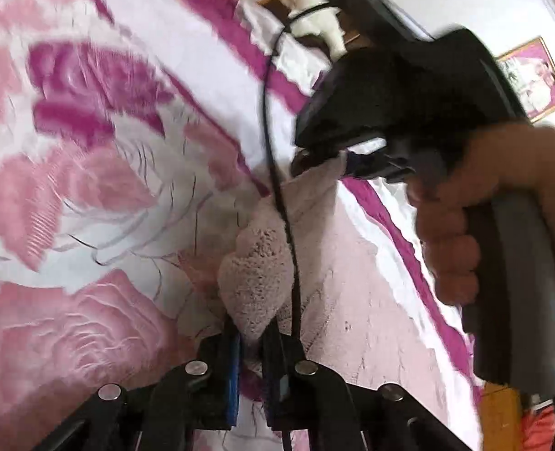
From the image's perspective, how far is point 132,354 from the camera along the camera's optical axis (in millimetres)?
100

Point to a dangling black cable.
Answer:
[278, 190]

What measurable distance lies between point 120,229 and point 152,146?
67 millimetres

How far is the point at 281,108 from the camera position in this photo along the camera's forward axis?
383 mm

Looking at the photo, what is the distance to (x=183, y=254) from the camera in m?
0.15

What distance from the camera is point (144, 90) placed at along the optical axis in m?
0.18

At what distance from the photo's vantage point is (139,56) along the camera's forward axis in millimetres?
192

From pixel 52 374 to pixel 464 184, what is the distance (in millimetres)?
179

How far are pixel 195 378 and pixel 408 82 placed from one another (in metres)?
0.13

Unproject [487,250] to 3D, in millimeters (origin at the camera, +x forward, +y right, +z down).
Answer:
(84, 80, 8)

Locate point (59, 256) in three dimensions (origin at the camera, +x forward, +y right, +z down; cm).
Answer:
(9.1, -9.2, 1.2)

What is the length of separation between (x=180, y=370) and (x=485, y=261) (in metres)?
0.11

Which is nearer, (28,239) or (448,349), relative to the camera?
(28,239)

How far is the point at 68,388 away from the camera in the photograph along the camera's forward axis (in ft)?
0.23

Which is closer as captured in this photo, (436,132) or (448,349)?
(436,132)

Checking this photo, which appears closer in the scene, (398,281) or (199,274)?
(199,274)

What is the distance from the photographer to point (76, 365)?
79 millimetres

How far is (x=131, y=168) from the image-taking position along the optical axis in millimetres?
142
